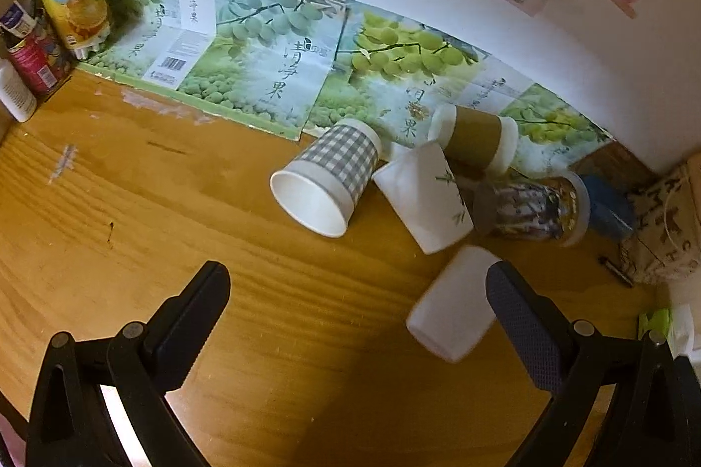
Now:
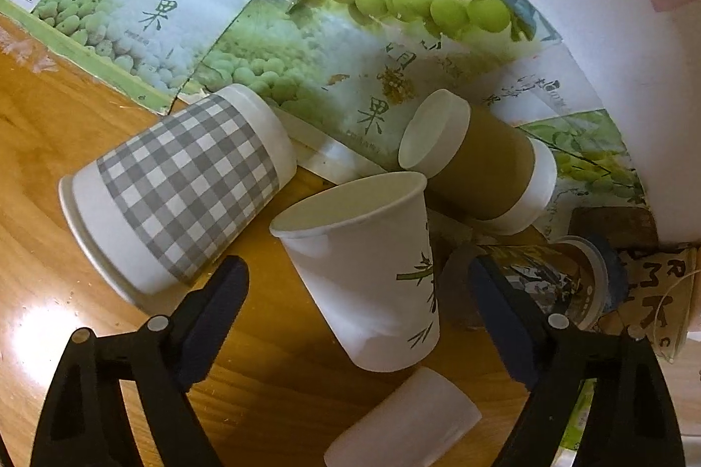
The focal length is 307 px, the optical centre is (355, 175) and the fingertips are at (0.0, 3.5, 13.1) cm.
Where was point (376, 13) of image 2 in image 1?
[396, 72]
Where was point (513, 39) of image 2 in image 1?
[469, 64]
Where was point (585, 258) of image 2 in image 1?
[566, 180]
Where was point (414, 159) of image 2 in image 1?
[435, 141]
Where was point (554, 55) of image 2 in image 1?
[492, 64]
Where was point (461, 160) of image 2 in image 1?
[458, 134]
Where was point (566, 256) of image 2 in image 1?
[549, 180]
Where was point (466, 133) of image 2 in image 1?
[456, 118]
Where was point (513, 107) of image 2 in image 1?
[488, 104]
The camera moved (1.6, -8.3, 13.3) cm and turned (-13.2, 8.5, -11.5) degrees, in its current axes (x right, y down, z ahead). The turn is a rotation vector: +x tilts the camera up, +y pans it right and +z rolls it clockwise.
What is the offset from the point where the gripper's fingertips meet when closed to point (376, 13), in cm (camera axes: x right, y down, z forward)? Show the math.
In image 1: (396, 72)
Lens distortion: too large to triangulate
Depth ≈ 16.9 cm
Right of the camera ≈ 1.3 cm
Down from the camera ≈ -9.9 cm
From the fingertips = (right, down, depth) - fingertips = (1.3, -9.9, 16.9) - (0.0, 3.5, 13.1) = (1.3, -13.4, 3.8) cm
Between the fingers? no
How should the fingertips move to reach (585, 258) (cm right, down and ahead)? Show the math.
In image 1: (566, 180)
Lens distortion: too large to triangulate
Depth ≈ 17.2 cm
Right of the camera ≈ 16.8 cm
Down from the camera ≈ 6.1 cm
From the fingertips = (right, down, depth) - fingertips = (16.8, 6.1, 17.2) - (0.0, 3.5, 13.1) = (16.8, 2.6, 4.1) cm
Between the fingers? no
